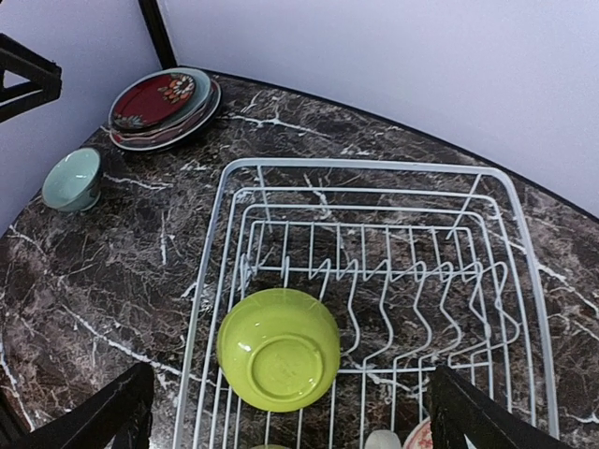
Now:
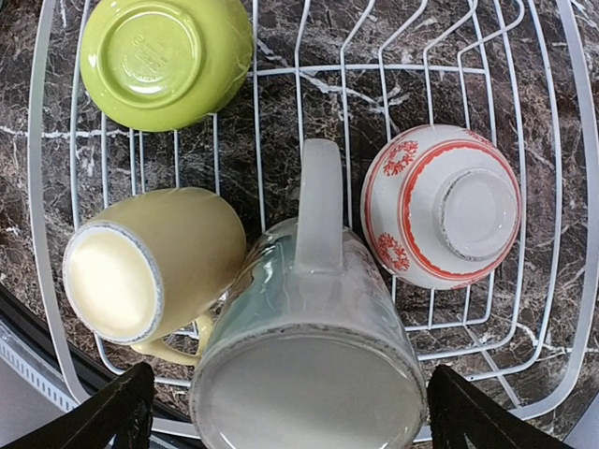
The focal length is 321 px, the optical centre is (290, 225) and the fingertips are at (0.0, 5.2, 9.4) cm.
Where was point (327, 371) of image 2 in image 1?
out of view
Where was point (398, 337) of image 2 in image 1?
out of view
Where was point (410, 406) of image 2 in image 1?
out of view
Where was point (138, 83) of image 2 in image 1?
[272, 384]
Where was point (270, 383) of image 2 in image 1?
out of view
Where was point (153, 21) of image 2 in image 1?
[290, 347]
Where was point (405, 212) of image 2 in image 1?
out of view
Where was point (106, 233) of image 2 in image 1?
out of view
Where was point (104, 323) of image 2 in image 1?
out of view
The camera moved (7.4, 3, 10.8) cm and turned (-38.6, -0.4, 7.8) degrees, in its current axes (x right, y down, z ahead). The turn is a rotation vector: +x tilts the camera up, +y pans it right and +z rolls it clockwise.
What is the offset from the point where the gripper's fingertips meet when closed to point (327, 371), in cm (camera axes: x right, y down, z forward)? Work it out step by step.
In image 1: out of view, so can't triangulate
Estimated depth: about 7.9 cm
Right of the camera: about 1.0 cm
Down from the camera: about 3.9 cm
From the fingertips = (right, down, depth) - fingertips = (1.0, 3.9, 7.9) - (0.0, 5.2, 9.4) = (1.0, -1.3, -1.5) cm
Would closing now pinch that exact spot? maybe
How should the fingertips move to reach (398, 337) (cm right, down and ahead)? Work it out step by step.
In image 1: out of view, so can't triangulate
Estimated depth: about 8.6 cm
Right of the camera: about 3.1 cm
Down from the camera: about 3.2 cm
From the fingertips = (right, down, depth) - fingertips = (3.1, 3.2, 8.6) - (0.0, 5.2, 9.4) = (3.1, -2.0, -0.8) cm
Would closing now pinch that exact spot? no
